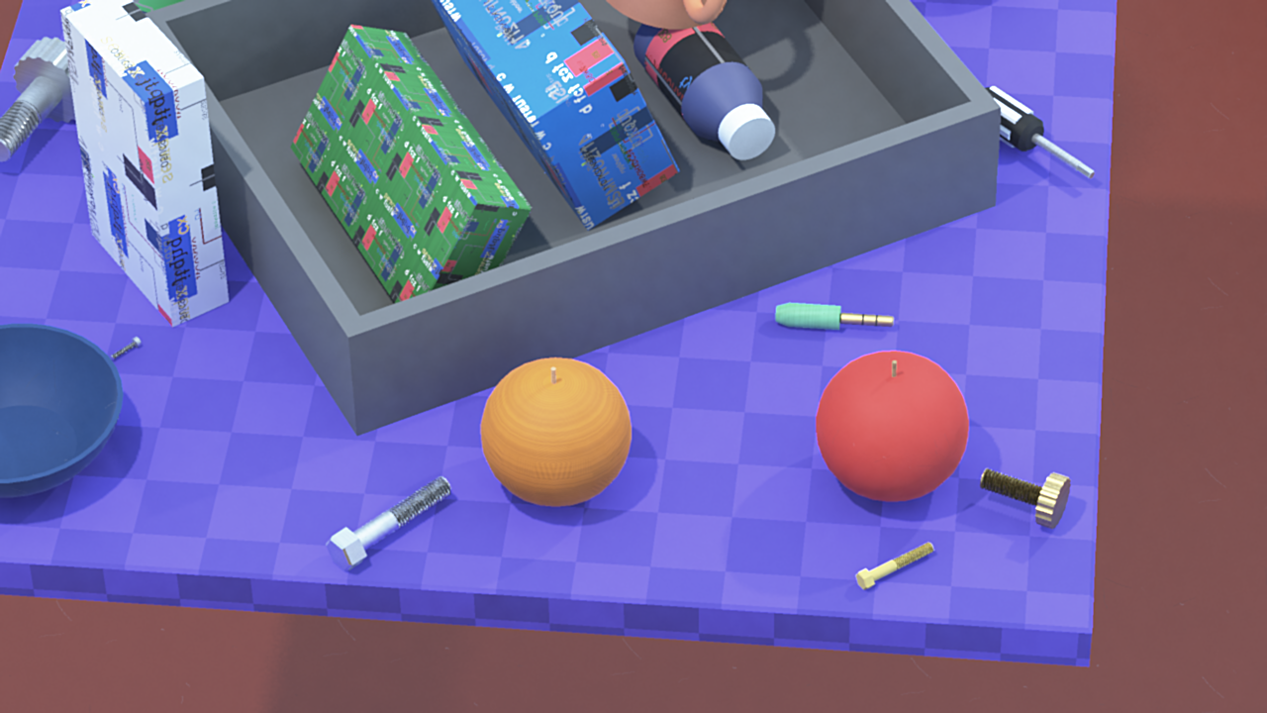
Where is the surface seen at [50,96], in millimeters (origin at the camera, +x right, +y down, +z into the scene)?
(-338, -151, 2532)

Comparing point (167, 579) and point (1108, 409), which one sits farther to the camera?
point (1108, 409)

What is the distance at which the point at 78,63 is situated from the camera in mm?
2384

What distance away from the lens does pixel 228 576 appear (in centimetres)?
230.1

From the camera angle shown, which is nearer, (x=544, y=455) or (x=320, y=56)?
(x=544, y=455)

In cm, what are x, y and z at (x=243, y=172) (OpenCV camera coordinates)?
(-21.6, -10.2, 241.3)

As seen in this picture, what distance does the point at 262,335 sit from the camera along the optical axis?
2.428 m

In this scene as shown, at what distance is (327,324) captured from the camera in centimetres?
235.0

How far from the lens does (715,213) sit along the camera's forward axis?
238.9cm

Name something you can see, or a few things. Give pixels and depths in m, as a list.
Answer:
- box [146,156]: 2.350 m
- bolt [892,565]: 2.286 m

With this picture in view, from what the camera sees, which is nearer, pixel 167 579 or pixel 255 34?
pixel 167 579

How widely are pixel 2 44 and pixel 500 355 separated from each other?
177.2 centimetres

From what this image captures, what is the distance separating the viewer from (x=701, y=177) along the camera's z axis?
2.511 meters

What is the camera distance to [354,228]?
96.45 inches

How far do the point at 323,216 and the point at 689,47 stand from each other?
23.4 cm

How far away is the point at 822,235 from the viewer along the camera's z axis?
2441mm

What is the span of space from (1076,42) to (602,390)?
458 millimetres

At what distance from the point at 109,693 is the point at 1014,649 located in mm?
1355
